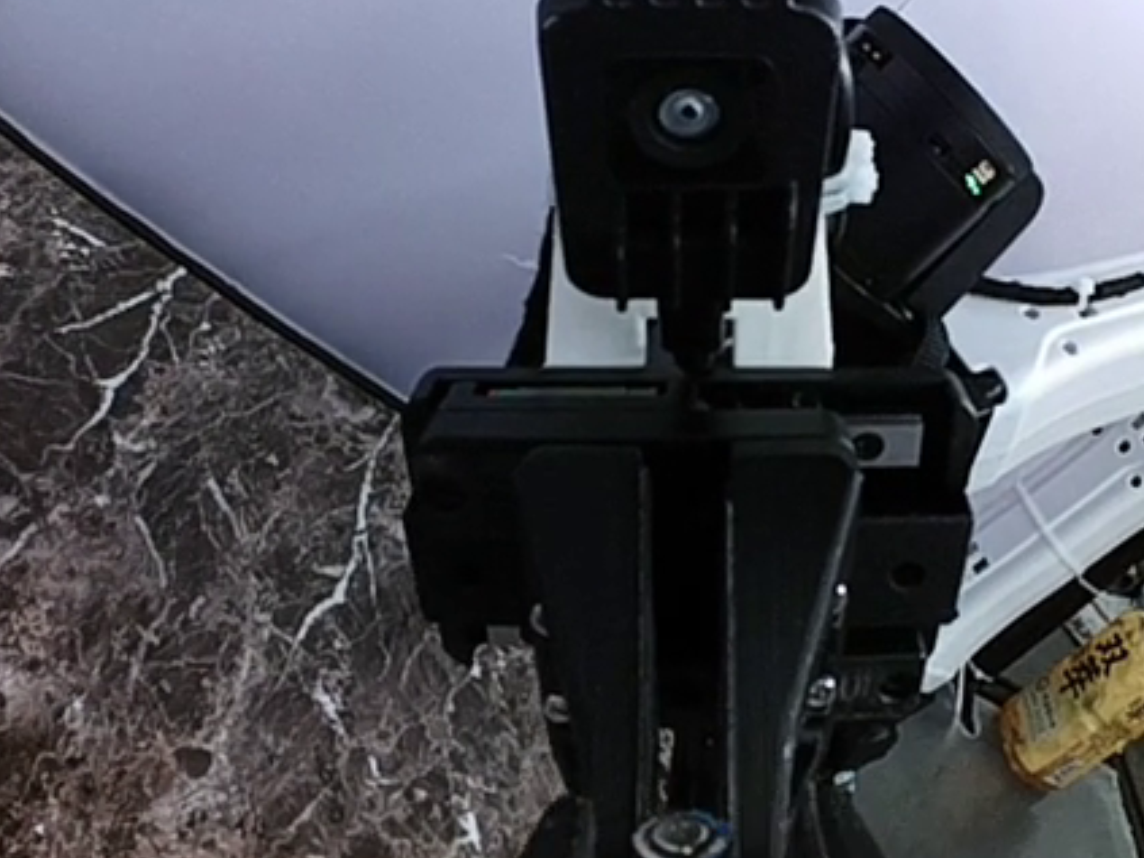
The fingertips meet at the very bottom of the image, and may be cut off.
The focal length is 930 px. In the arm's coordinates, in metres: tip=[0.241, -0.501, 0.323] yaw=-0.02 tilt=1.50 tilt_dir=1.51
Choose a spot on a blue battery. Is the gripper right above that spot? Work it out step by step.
Blue battery: pixel (680, 848)
Spot straight below the gripper: (700, 831)
Error right in the picture: about -0.004 m
Error up in the picture: about -0.005 m
Picture right, in the arm's axes = (cos(yaw), sin(yaw)) = (cos(-0.02), sin(-0.02)) = (1.000, -0.020)
Picture up, in the arm's axes = (-sin(yaw), cos(yaw)) = (0.020, 1.000)
Move = error right * picture right + error up * picture up = -0.004 * (1.000, -0.020) + (-0.005) * (0.020, 1.000) = (-0.004, -0.005) m
Target = tip + move = (0.241, -0.501) + (-0.004, -0.005) = (0.237, -0.506) m
Distance to move = sqrt((-0.004)^2 + (-0.005)^2) = 0.006 m
Lined up (within 0.02 m)? 0.006 < 0.02, so yes
